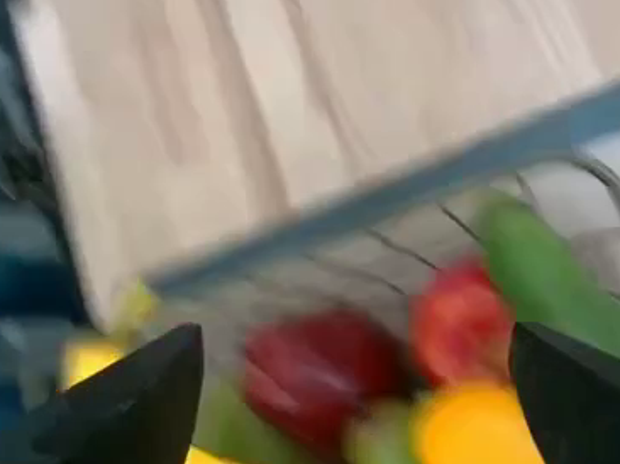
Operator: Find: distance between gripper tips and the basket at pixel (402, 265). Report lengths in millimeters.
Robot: Close to 220 mm.
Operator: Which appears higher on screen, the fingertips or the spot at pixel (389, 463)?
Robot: The fingertips are higher in the camera image.
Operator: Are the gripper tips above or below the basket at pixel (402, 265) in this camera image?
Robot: The gripper tips appear below the basket at pixel (402, 265) in the camera image.
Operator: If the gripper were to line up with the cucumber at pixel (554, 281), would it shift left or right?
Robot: Right, as far as I can tell.
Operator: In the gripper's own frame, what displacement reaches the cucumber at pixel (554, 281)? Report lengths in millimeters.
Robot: It's 79 mm to the right, 23 mm down and 82 mm forward in the gripper's frame.
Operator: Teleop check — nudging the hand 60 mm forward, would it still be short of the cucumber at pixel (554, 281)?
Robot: Yes
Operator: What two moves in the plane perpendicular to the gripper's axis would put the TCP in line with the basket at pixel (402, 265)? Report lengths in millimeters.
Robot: In the tool frame, pointing the fingers straight at the basket at pixel (402, 265) calls for a shift of 48 mm to the right and 66 mm down.
